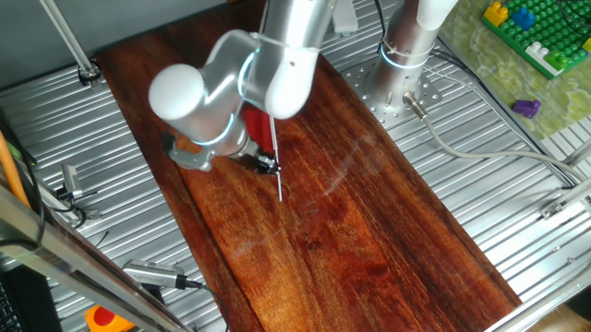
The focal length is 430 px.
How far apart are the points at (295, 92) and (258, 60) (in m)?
0.076
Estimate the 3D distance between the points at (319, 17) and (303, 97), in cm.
12.9
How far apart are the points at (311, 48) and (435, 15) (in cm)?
41.8
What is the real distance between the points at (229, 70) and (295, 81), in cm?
10.9
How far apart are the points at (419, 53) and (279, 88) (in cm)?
52.8
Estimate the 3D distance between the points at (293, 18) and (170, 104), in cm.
22.2
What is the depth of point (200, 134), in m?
0.733
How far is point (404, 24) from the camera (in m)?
0.975
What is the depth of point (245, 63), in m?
0.673
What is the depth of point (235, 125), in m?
0.789
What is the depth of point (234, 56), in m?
0.679
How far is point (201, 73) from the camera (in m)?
0.669
